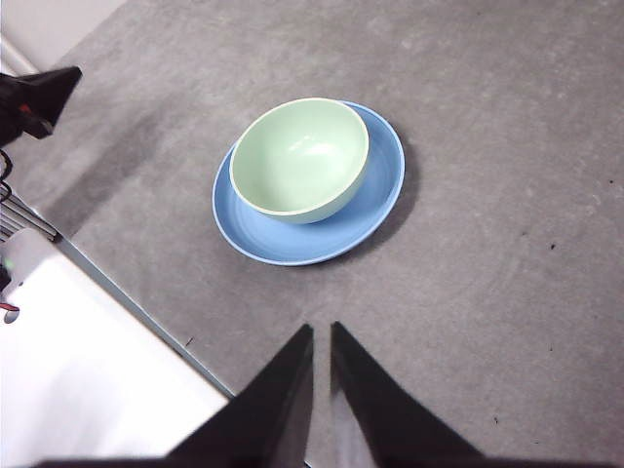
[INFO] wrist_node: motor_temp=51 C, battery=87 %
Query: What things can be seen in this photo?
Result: There is a pale green bowl on a blue plate, a grey surface, a white panel at the lower left, a black object at the left edge, and dark gripper fingers at the bottom.
Query: Pixel (172, 61): less than 1 m from camera? Answer yes or no.
Result: Yes.
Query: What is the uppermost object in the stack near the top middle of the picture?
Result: A pale green bowl
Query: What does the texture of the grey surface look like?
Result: It is mottled, with uneven shades of grey and small dark specks.
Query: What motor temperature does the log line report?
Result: The log line reports a motor temperature of 51 C.
Query: Is pixel (95, 29) nearer the camera than the green bowl near (300, 159), or is it the reverse? Tell me briefly.
Result: Closer: the green bowl near (300, 159)
